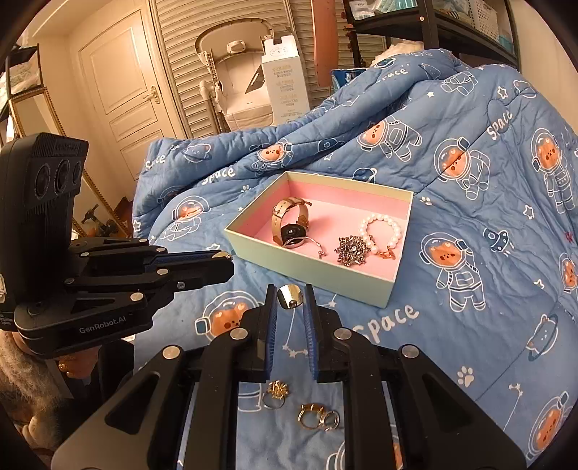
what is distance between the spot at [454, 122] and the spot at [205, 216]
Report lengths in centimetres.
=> 44.1
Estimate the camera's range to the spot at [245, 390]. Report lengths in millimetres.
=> 161
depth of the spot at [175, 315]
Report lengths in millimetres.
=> 226
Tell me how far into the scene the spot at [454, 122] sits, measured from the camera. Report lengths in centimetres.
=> 24.0
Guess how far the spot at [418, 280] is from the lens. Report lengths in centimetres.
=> 21.2
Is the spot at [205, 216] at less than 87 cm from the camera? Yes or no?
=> yes
